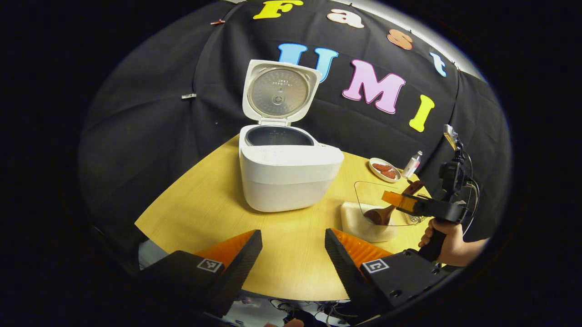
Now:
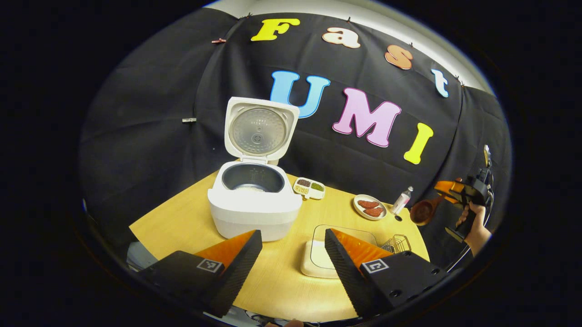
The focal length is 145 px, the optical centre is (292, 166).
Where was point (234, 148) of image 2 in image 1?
[253, 110]
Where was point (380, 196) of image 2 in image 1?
[391, 161]
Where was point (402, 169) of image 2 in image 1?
[408, 136]
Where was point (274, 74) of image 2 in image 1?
[281, 46]
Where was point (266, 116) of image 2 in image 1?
[288, 76]
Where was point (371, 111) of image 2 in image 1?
[378, 80]
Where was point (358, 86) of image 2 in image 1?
[364, 59]
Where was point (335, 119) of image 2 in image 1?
[344, 86]
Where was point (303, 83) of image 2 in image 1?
[311, 54]
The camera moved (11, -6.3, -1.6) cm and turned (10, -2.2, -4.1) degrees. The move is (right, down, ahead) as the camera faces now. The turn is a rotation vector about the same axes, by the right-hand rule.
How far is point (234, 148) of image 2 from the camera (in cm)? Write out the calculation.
In image 1: (253, 110)
Lens distortion: too large to triangulate
Depth by eye: about 49.6 cm
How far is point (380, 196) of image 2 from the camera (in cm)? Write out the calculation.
In image 1: (391, 161)
Lens distortion: too large to triangulate
Depth by eye: about 78.6 cm
